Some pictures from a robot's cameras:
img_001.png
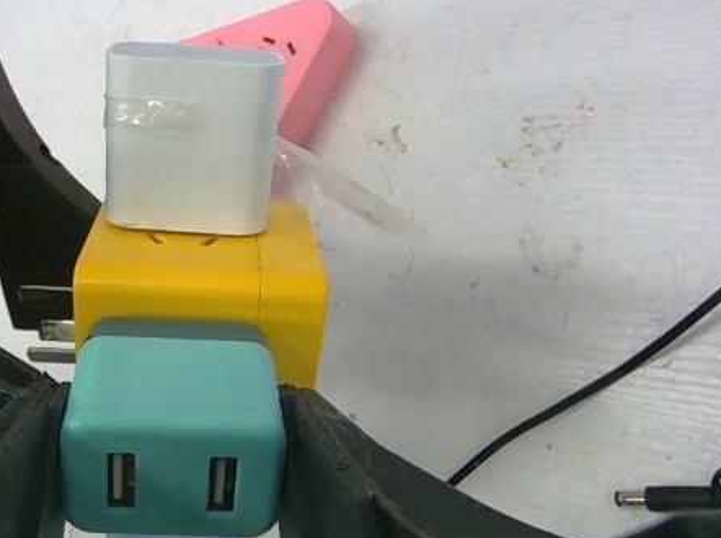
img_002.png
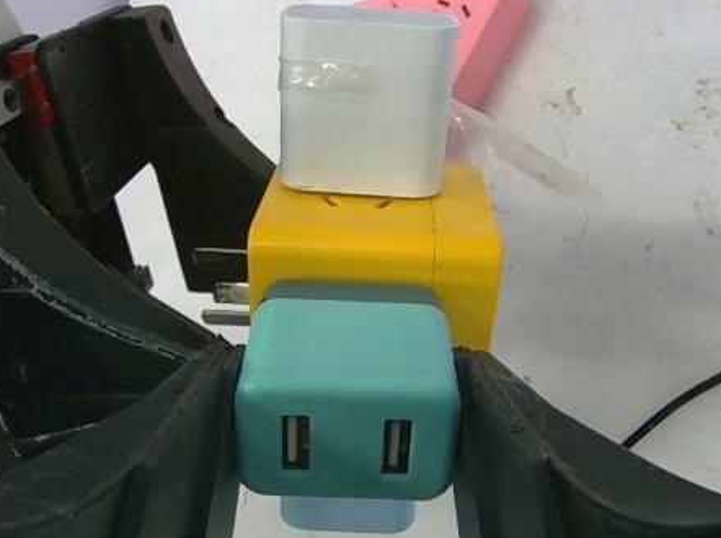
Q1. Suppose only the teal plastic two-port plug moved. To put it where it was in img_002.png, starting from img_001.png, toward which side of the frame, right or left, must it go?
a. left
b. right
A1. b.

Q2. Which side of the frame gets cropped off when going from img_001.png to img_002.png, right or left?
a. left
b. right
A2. b.

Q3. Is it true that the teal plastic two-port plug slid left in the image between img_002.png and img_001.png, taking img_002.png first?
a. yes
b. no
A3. a.

